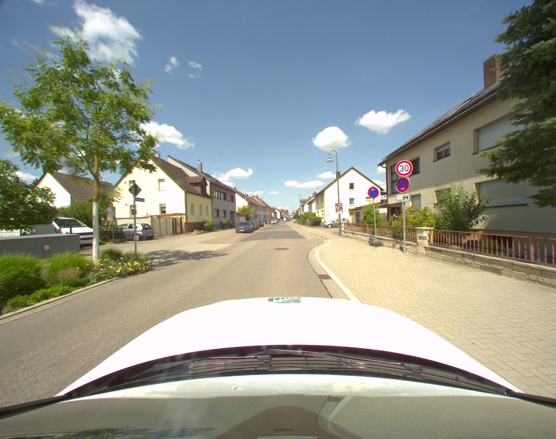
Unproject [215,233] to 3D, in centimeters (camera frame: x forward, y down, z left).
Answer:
(2655, 189, 846)

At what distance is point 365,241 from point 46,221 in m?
17.1

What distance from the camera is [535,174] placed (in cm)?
537

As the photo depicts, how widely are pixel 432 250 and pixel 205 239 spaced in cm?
1680

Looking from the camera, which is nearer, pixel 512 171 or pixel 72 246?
pixel 512 171

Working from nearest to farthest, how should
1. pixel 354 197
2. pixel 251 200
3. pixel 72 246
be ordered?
pixel 72 246 < pixel 354 197 < pixel 251 200

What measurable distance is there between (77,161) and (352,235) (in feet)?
49.2

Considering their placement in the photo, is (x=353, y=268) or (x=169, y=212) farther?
(x=169, y=212)

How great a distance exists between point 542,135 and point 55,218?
18.1m

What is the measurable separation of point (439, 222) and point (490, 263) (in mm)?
4984

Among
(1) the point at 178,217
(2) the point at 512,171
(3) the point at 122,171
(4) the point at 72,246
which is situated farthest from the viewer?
(1) the point at 178,217

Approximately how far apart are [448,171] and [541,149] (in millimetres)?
9752

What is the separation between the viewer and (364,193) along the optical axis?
122 feet

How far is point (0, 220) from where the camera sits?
51.7ft

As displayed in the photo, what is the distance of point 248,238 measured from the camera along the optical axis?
63.1 ft

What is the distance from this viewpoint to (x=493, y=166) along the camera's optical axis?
5.58 meters

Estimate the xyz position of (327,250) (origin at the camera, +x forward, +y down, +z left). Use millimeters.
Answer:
(9828, 1503, -2176)

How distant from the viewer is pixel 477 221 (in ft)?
29.6

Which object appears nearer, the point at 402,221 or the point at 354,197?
the point at 402,221

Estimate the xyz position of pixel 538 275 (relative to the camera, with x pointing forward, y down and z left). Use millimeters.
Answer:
(4134, 1122, -5107)

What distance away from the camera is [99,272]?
6444mm

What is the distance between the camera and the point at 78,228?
1297 cm

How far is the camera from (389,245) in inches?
388
